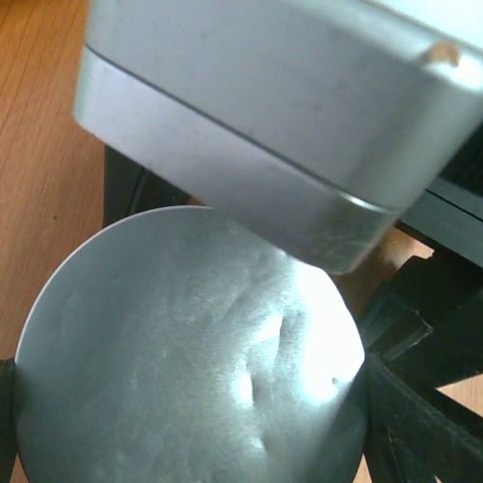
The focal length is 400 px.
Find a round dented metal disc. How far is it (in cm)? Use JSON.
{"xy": [189, 354], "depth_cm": 8.9}
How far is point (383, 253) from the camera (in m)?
0.157
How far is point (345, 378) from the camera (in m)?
0.087
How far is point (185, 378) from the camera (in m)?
0.088
